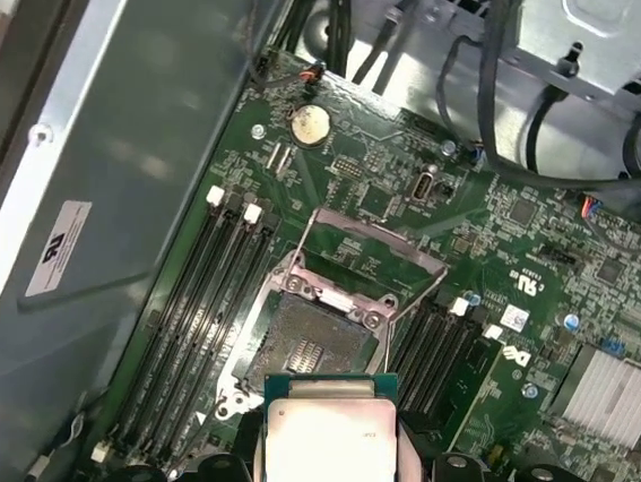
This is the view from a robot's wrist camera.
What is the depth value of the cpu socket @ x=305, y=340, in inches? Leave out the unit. 9.5
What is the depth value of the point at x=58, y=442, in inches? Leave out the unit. 8.3
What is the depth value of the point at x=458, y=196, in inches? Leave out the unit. 9.7
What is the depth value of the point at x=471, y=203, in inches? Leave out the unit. 9.7
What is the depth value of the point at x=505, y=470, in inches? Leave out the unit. 8.9
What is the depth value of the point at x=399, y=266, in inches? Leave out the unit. 9.6
